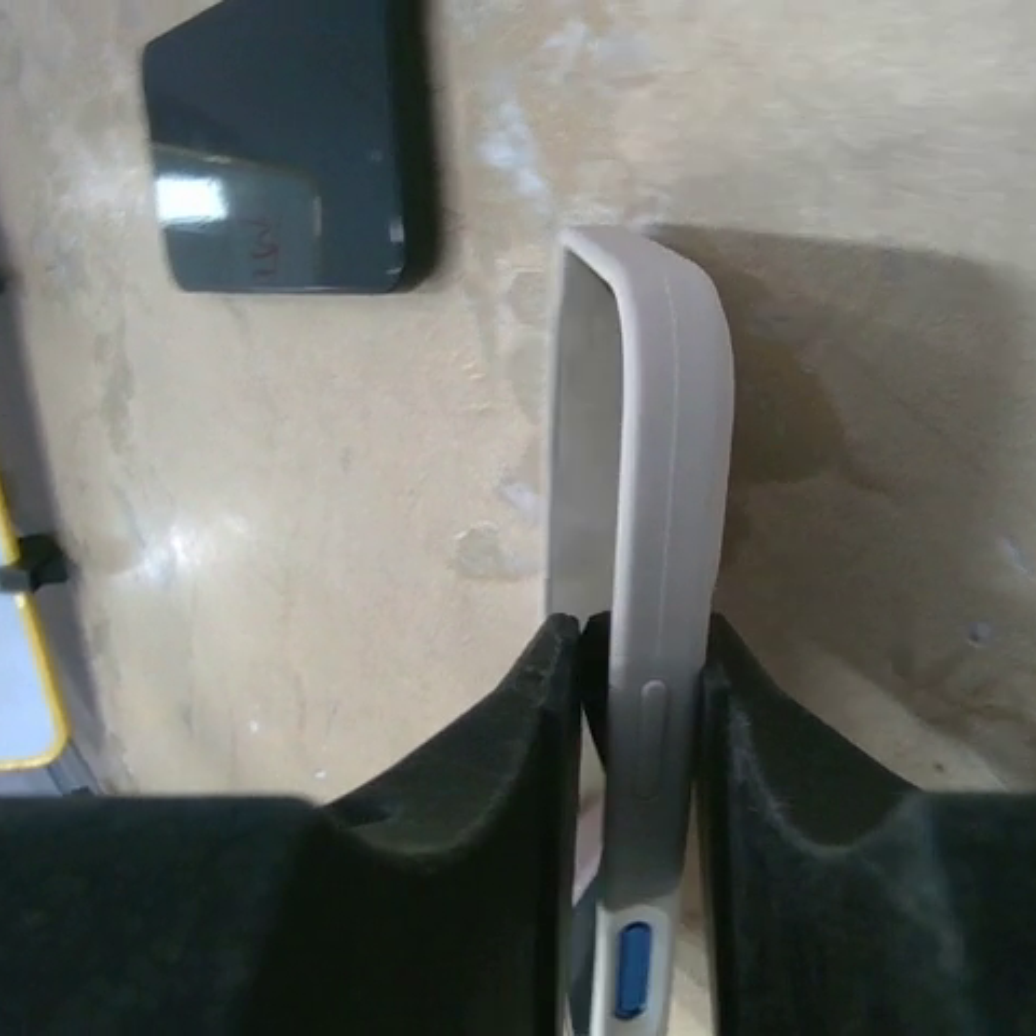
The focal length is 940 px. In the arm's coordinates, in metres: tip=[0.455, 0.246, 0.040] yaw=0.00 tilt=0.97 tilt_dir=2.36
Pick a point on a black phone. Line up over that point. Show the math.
Black phone: pixel (285, 80)
Where the gripper would land: (735, 595)
Gap right in the picture ≈ -0.130 m
Gap up in the picture ≈ 0.098 m
Picture right, in the arm's axes = (cos(yaw), sin(yaw)) = (cos(0.00), sin(0.00)) = (1.000, 0.000)
Picture up, in the arm's axes = (-sin(yaw), cos(yaw)) = (0.000, 1.000)
Move = gap right × picture right + gap up × picture up = -0.130 × (1.000, 0.000) + 0.098 × (0.000, 1.000) = (-0.130, 0.098) m
New position = tip + move = (0.455, 0.246) + (-0.130, 0.098) = (0.325, 0.344) m
Distance to move = √((-0.130)² + 0.098²) = 0.163 m
Lined up before the move (within 0.02 m)? 0.163 ≥ 0.02, so no
